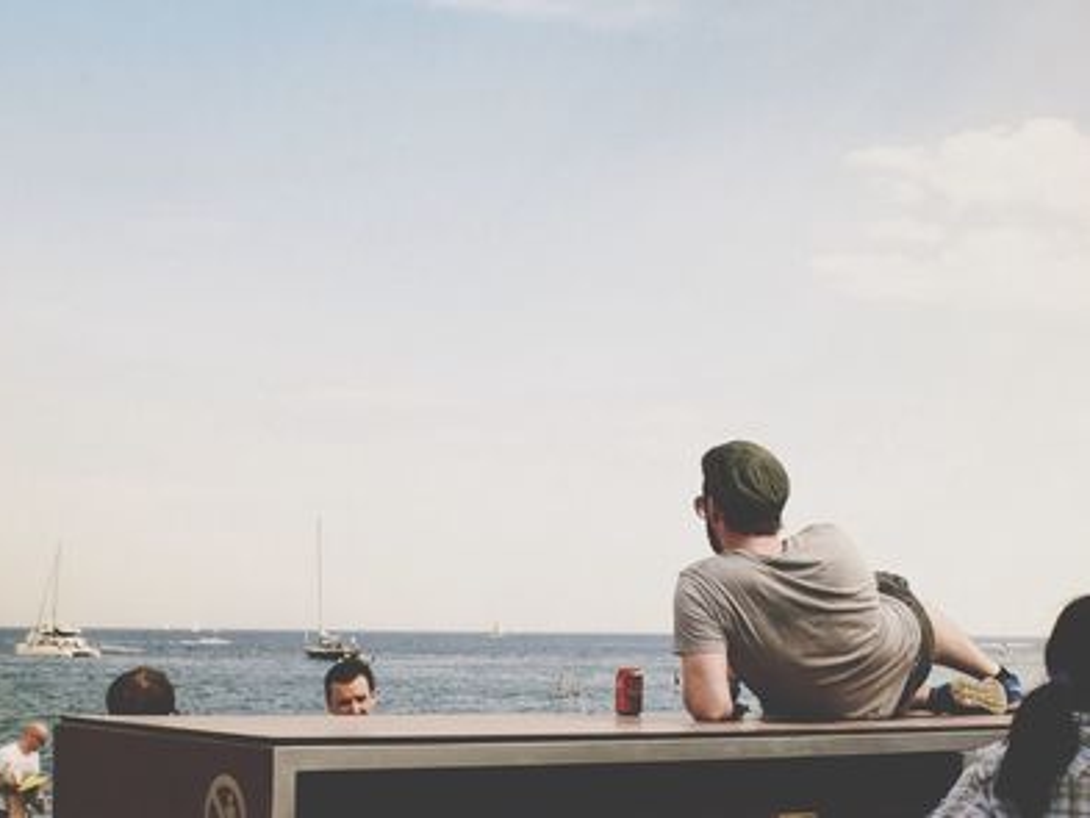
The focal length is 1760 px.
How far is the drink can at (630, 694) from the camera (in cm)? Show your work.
Opposite edges: (629, 666), (627, 716)
Physical size ~ 11.4 cm
Size in the image = sqrt((629 - 627)**2 + (716 - 666)**2) = 50 px
Distance = focal length * physical size / size in the image = 1760 * 11.4 / 50 = 401.3 cm
